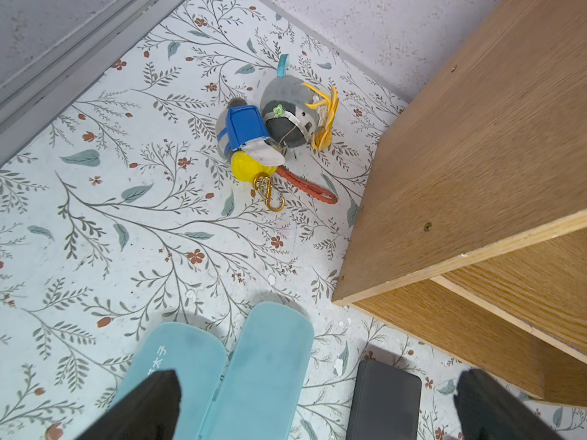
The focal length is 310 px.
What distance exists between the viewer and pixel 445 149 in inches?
9.98

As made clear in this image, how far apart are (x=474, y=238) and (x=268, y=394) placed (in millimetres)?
221

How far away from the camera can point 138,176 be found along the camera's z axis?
1.149 feet

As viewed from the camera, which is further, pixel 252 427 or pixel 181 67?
pixel 181 67

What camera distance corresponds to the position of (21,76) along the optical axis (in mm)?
382

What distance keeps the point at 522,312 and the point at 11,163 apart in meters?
0.47

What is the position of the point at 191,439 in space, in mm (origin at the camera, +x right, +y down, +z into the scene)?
(-85, 176, 281)

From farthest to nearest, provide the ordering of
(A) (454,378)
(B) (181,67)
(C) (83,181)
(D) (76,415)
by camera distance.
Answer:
1. (B) (181,67)
2. (A) (454,378)
3. (C) (83,181)
4. (D) (76,415)

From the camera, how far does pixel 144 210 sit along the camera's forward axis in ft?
1.11

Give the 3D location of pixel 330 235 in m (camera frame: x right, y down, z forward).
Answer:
(0.048, 0.018, 0.388)

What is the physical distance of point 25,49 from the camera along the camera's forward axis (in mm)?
391

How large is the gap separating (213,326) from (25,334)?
5.72 inches

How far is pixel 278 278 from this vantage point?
35.2 centimetres

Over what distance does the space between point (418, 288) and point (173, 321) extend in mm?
274

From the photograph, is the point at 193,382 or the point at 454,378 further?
the point at 454,378

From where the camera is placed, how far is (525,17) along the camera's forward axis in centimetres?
21.6

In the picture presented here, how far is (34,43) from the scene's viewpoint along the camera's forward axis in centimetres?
39.7

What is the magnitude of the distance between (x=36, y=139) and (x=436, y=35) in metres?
0.53

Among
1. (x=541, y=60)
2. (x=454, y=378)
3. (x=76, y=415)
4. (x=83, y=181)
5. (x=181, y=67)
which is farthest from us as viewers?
(x=181, y=67)

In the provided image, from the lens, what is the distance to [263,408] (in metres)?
0.30

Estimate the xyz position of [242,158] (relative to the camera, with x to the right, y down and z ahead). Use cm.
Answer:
(-5.4, -6.3, 34.5)

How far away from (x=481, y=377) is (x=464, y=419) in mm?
17

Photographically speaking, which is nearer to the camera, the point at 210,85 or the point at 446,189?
the point at 446,189
